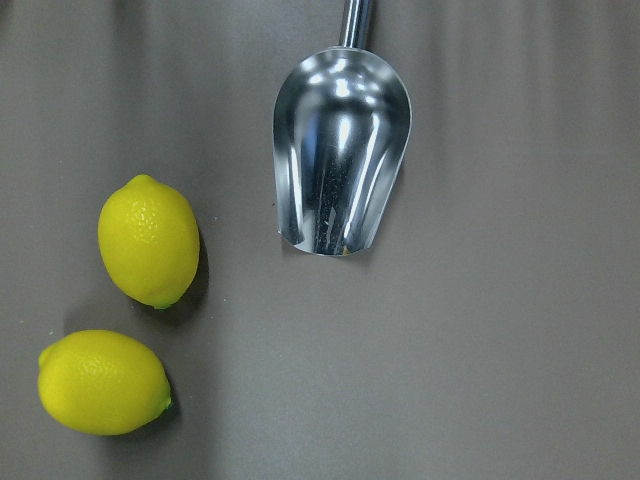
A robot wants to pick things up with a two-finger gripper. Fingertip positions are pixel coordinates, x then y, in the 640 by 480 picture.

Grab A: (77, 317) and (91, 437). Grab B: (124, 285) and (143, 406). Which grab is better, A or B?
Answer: A

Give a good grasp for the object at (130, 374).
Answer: [[85, 319], [116, 439]]

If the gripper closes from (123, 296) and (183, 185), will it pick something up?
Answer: Yes

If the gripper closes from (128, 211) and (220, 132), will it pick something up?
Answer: No

